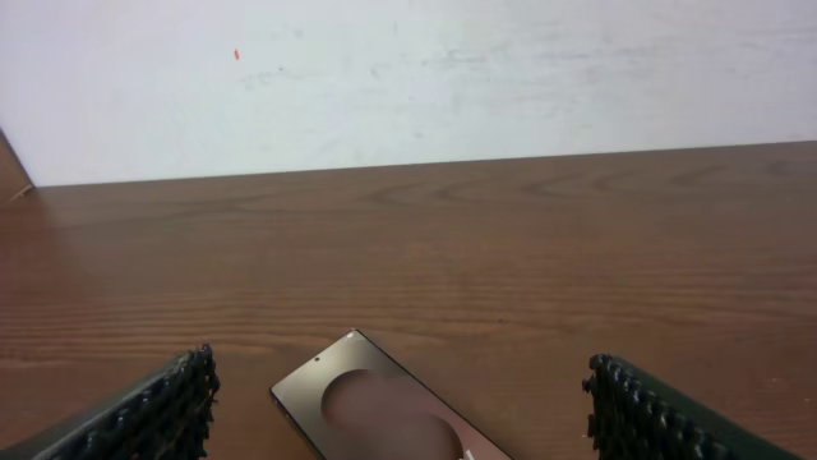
[request] To point the jaws dead-on at the phone at column 367, row 414, how much should they move horizontally and vertically in the end effector's frame?
[reply] Left: 27 millimetres, down: 143 millimetres
[request] Determine if the end effector, advanced 250 millimetres along its pointing direction, would still be short of the phone at column 367, row 414.
[reply] No
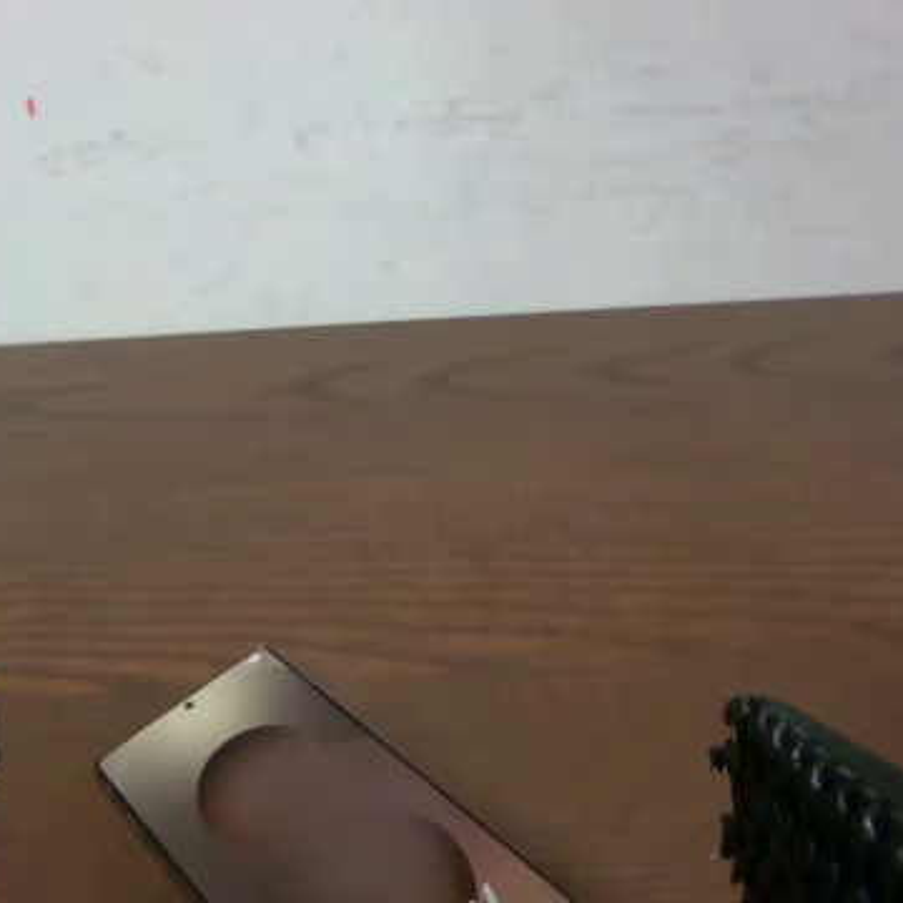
[request] To point the jaws dead-on at the phone at column 282, row 806, how much should they move horizontally and vertically in the end effector's frame?
[reply] Left: 29 millimetres, down: 143 millimetres
[request] Determine if the end effector, advanced 230 millimetres along its pointing direction, would still be short of the phone at column 282, row 806.
[reply] No
